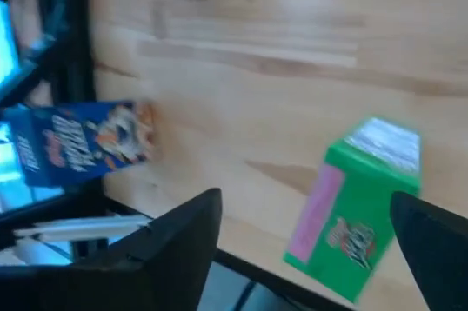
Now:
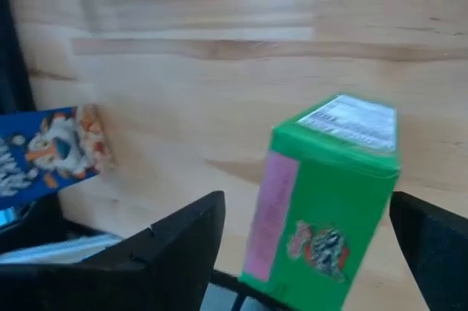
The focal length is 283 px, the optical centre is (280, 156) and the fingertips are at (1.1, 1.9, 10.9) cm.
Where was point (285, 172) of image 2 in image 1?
[334, 180]
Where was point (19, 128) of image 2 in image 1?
[91, 114]
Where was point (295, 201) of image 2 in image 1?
[338, 203]
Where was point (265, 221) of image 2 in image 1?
[312, 215]
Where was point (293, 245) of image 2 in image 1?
[332, 235]
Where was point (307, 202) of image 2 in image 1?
[348, 204]
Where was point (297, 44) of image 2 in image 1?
[340, 70]
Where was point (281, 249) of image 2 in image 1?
[322, 238]
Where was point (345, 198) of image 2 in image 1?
[378, 201]
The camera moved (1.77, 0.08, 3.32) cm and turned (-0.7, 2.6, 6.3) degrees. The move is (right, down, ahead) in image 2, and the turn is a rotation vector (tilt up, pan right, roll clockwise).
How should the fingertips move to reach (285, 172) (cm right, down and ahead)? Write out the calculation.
Same point in image 1: (334, 180)
Lens distortion: small
Without the rotation = (334, 180) rotated by (0.7, -2.6, -6.3) degrees = (323, 171)
Disparity in x = 323 - 285 = 38 px
Pixels from centre = 323 - 280 = 43 px
Depth = (focal length * move right - pixels from centre * move ahead) / disparity = (283 * 1.77 - 43 * 3.32) / 38 = (500.91 - 142.76) / 38 = 358.15 / 38 = 9.4 cm
Right of the camera = (x - centre x) * depth / focal length = (285 - 280) * 9.4 / 283 = 0.2 cm
Down from the camera = (y - centre y) * depth / focal length = (172 - 156) * 9.4 / 283 = 0.5 cm
Offset = (right, down, depth) - fingertips = (0.2, 0.5, 9.4) - (1.1, 1.9, 10.9) = (-0.9, -1.4, -1.5) cm
Would the fingertips close on that exact spot? maybe
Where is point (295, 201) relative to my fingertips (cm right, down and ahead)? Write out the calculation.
Same point in image 1: (338, 203)
Lens distortion: small
Without the rotation = (338, 203) rotated by (0.7, -2.6, -6.3) degrees = (329, 193)
Disparity in x = 329 - 295 = 34 px
Pixels from centre = 329 - 280 = 49 px
Depth = (focal length * move right - pixels from centre * move ahead) / disparity = (283 * 1.77 - 49 * 3.32) / 34 = (500.91 - 162.68) / 34 = 338.23 / 34 = 9.9 cm
Right of the camera = (x - centre x) * depth / focal length = (295 - 280) * 9.9 / 283 = 0.5 cm
Down from the camera = (y - centre y) * depth / focal length = (201 - 156) * 9.9 / 283 = 1.6 cm
Offset = (right, down, depth) - fingertips = (0.5, 1.6, 9.9) - (1.1, 1.9, 10.9) = (-0.6, -0.3, -1.0) cm
Would the fingertips close on that exact spot? yes
